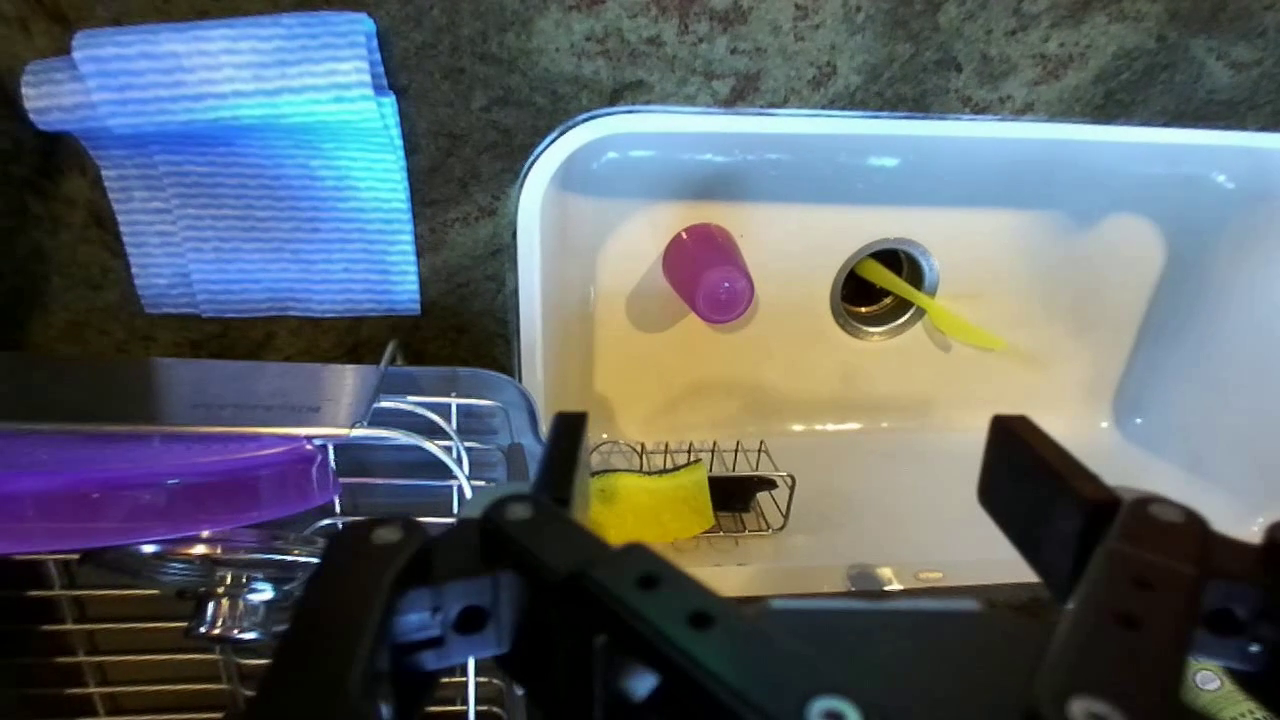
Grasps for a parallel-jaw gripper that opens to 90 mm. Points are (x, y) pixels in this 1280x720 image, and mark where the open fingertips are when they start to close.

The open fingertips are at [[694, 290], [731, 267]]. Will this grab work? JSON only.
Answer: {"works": false, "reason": "too_narrow"}

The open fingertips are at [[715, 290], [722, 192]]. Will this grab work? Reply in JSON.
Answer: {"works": false, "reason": "finger_hits_object"}

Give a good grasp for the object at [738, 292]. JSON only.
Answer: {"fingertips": [[674, 304], [751, 253]]}

